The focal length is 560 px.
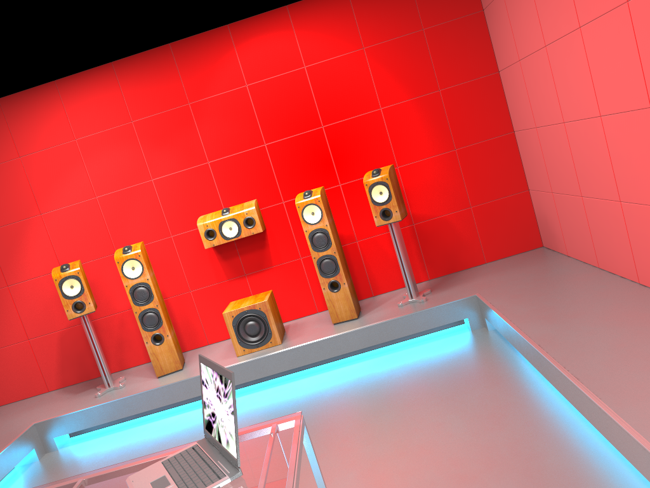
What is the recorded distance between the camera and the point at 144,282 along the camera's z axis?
14.8 ft

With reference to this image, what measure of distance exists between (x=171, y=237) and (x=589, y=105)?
331 centimetres

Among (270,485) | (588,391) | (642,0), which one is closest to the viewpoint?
(270,485)

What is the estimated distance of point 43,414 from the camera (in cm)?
436

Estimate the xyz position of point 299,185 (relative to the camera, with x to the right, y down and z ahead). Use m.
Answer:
(-0.21, -0.49, 4.72)

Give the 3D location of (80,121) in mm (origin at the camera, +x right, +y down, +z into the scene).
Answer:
(-2022, -1018, 4664)

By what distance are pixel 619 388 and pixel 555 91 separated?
212cm

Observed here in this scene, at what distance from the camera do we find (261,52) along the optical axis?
15.0 ft

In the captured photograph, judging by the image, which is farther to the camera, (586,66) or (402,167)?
(402,167)

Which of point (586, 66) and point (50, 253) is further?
point (50, 253)

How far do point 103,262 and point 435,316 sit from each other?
111 inches

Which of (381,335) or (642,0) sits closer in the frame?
(642,0)

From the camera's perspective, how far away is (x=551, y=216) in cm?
437

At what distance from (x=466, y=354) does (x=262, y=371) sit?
4.82ft

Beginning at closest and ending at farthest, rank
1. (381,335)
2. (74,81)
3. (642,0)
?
(642,0) < (381,335) < (74,81)

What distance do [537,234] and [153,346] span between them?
326cm

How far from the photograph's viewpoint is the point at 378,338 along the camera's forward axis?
13.4 feet

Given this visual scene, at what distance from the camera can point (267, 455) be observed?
5.36 feet

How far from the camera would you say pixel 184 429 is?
388 cm

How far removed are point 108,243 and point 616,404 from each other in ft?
13.2

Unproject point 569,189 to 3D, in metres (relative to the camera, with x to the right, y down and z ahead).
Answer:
(1.69, -0.38, 3.89)

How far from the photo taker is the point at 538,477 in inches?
89.3

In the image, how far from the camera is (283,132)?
4.66 metres
